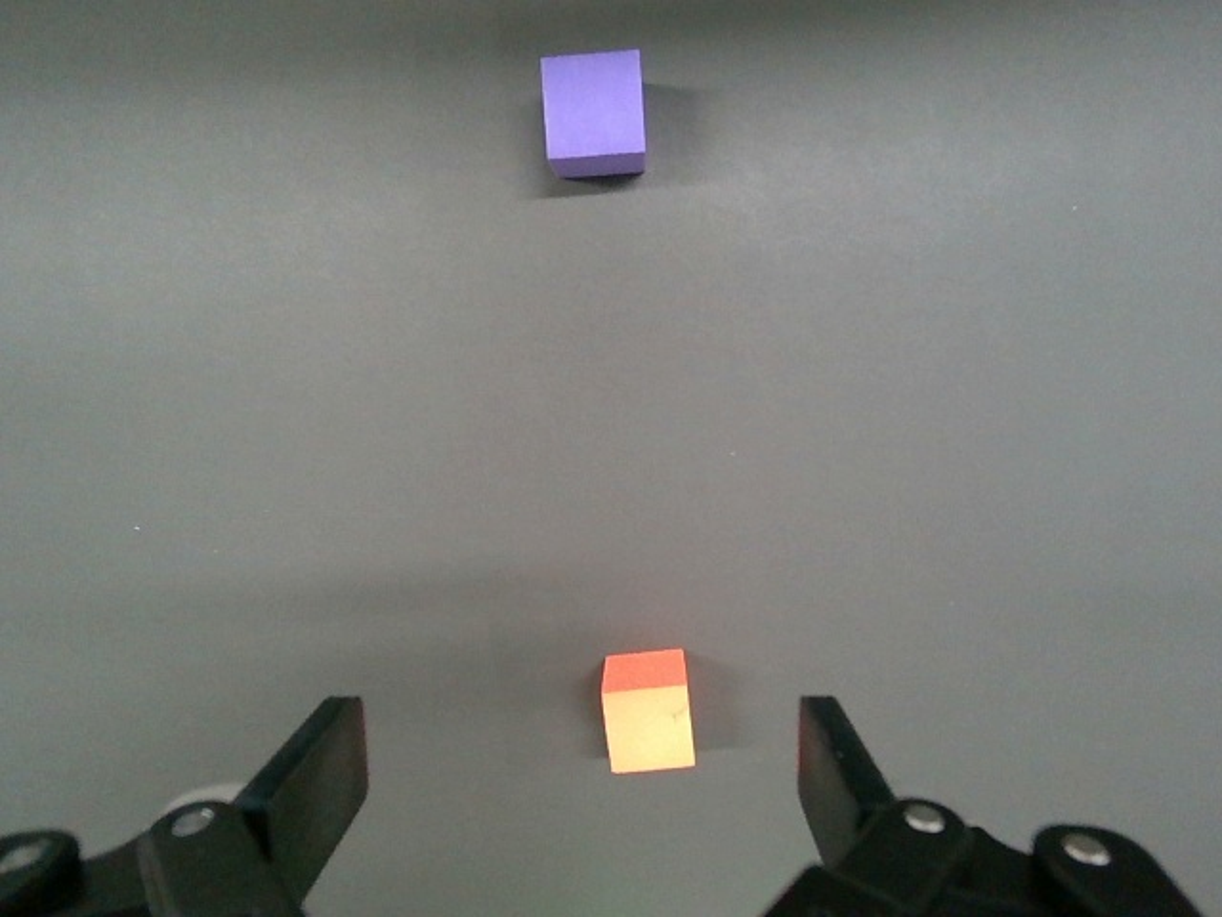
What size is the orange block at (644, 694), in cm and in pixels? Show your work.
Physical span: about 8.1 cm
Edges: (640, 654), (652, 768)
Span in the image = sqrt((652 - 640)^2 + (768 - 654)^2) = 115 px
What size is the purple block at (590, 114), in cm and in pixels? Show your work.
Physical span: about 6.1 cm
Edges: (544, 117), (643, 111)
Span in the image = sqrt((643 - 544)^2 + (117 - 111)^2) = 99 px
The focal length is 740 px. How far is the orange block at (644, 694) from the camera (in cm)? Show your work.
Depth = focal length * physical span / span in the image = 740 * 8.1 / 115 = 52.1 cm
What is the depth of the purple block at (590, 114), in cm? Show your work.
Depth = focal length * physical span / span in the image = 740 * 6.1 / 99 = 45.6 cm
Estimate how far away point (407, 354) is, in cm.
54.2
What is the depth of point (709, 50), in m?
0.499
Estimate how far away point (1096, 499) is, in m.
0.540
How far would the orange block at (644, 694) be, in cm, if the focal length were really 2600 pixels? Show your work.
Depth = focal length * physical span / span in the image = 2600 * 8.1 / 115 = 183.1 cm
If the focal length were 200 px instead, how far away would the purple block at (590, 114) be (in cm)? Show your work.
Depth = focal length * physical span / span in the image = 200 * 6.1 / 99 = 12.3 cm
